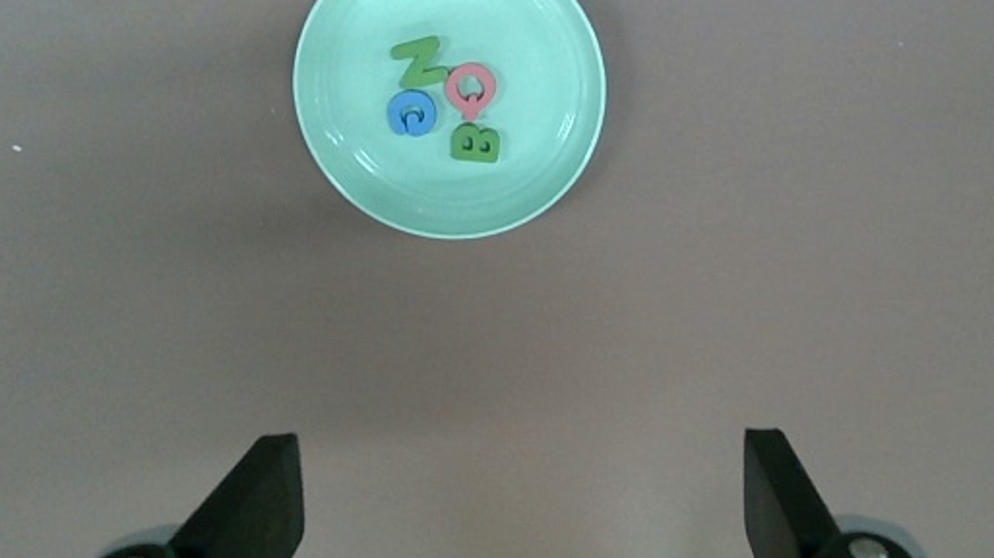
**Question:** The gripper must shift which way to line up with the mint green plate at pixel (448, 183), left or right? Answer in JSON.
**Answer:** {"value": "left"}

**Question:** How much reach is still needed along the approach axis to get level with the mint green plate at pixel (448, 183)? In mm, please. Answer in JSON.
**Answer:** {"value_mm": 360}

